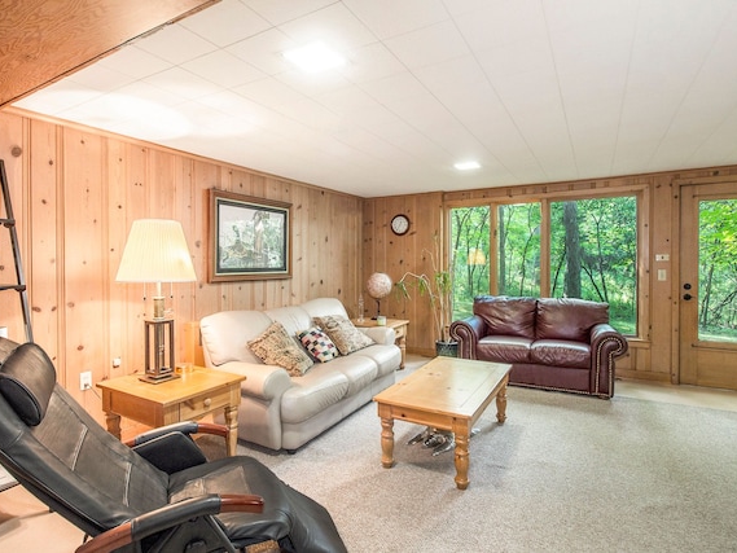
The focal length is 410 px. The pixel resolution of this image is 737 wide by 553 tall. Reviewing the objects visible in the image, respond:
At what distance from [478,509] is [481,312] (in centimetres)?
299

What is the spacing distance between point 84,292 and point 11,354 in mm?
1382

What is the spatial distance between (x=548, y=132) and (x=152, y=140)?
3008mm

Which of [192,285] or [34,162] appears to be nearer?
[34,162]

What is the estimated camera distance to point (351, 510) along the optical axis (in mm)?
2184

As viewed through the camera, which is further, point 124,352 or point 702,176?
point 702,176

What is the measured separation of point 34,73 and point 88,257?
1.45m

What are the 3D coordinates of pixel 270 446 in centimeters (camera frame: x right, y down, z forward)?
(-67, 116, 281)

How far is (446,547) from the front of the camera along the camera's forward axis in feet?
6.28

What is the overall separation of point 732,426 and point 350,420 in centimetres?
303

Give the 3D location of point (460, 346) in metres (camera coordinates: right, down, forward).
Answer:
(1.01, 0.77, 4.60)

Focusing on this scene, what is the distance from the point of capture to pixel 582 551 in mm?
1894

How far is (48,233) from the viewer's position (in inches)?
102

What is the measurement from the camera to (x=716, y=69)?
83.0 inches

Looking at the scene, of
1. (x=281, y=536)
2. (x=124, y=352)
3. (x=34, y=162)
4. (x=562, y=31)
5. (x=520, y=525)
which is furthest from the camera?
(x=124, y=352)

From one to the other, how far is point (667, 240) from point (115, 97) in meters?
5.24

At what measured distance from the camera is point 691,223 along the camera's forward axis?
449cm

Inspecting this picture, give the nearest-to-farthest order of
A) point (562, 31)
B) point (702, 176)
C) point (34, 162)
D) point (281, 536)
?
point (281, 536), point (562, 31), point (34, 162), point (702, 176)

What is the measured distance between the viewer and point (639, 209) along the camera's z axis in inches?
187

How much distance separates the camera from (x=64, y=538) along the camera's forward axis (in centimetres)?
200

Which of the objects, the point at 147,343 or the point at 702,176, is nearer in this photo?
the point at 147,343

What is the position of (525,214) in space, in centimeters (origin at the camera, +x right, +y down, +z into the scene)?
(201, -80, 536)

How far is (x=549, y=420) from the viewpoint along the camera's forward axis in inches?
136
